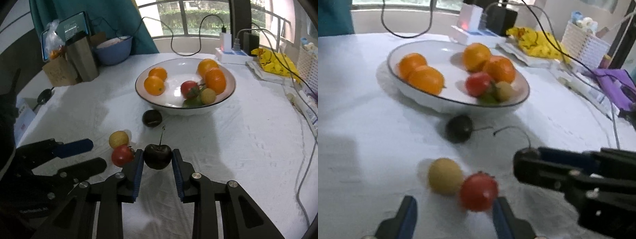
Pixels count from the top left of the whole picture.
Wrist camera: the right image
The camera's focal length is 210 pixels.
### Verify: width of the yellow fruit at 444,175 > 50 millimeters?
no

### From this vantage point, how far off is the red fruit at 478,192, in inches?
5.4 inches

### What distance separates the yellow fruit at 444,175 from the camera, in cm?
14.4 centimeters

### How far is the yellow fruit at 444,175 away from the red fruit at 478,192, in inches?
1.0 inches

